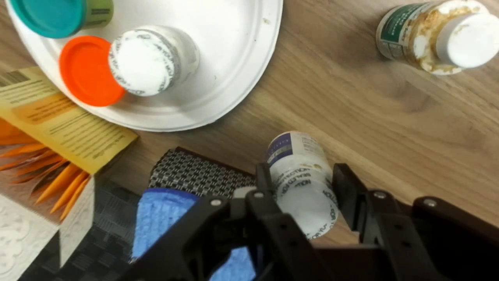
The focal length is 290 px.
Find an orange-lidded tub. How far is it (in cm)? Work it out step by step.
Pixel: (91, 70)
Opposite edges: (78, 37), (100, 106)
Size in pixels = √((100 − 78)² + (106 − 37)²) = 72 px
Real size ≈ 5.0 cm
Depth = focal length × real size / size in pixels = 290 × 5.0 / 72 = 20.1 cm
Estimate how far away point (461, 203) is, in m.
0.29
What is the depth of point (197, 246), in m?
0.10
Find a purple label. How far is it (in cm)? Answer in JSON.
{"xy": [280, 148], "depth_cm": 19.6}
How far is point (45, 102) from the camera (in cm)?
23.9
